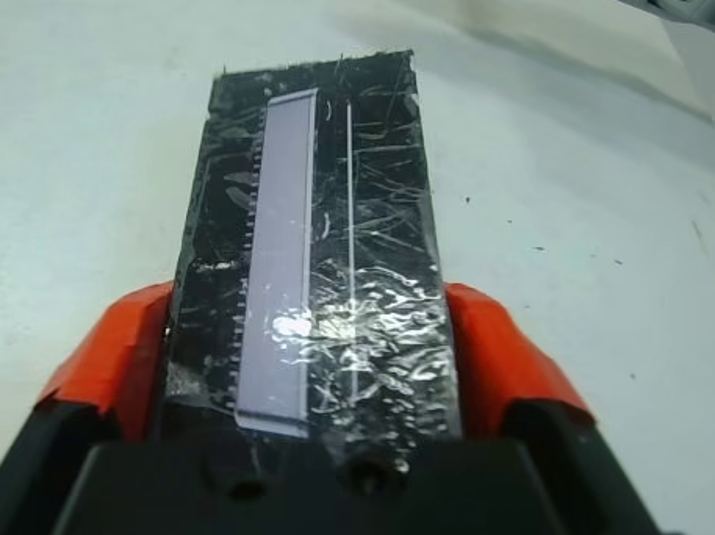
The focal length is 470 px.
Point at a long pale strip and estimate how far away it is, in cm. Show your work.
Pixel: (277, 243)
Endpoints: (251, 261), (310, 263)
Size in the image = sqrt((310 - 251)^2 + (263 - 261)^2) = 59 px
Physical size: about 1.4 cm
Depth = focal length * physical size / size in the image = 470 * 1.4 / 59 = 11.2 cm
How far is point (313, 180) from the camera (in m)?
0.12
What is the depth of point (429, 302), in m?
0.10
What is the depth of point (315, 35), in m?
0.20
